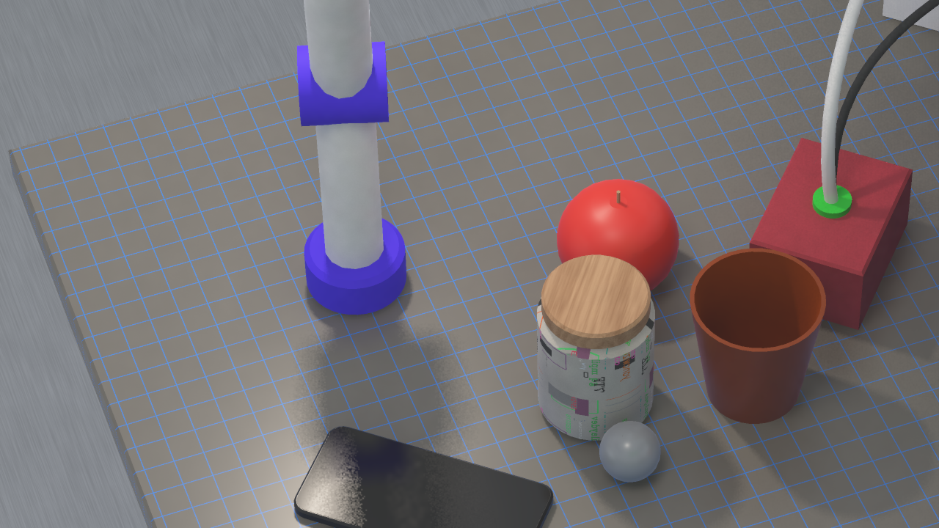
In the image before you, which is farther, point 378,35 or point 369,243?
point 378,35

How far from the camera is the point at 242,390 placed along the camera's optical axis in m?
2.514

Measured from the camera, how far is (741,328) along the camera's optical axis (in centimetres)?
250.6

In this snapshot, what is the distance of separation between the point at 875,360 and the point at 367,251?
348 millimetres

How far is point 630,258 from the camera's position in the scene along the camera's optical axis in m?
2.505

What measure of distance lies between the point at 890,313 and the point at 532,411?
0.839ft

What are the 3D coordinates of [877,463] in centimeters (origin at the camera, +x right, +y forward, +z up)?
(26.6, 246.1, -13.1)

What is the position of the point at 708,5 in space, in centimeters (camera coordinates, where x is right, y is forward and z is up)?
(17.4, 274.0, 18.8)

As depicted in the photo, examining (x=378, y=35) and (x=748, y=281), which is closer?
(x=748, y=281)

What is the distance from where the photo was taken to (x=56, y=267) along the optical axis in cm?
258.9

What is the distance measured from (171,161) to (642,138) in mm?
332

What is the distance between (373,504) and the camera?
2438 mm

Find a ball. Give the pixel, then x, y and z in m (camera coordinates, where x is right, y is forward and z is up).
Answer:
(629, 451), at (0.103, 2.427, -0.121)

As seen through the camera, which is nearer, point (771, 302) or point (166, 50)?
point (771, 302)

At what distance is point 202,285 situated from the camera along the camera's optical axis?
2575mm

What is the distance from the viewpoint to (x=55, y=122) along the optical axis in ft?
12.510

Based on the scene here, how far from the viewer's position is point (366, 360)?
252.8 cm

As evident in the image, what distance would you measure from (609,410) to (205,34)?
152.4 centimetres

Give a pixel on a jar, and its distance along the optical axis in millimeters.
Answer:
(595, 346), 2403 millimeters
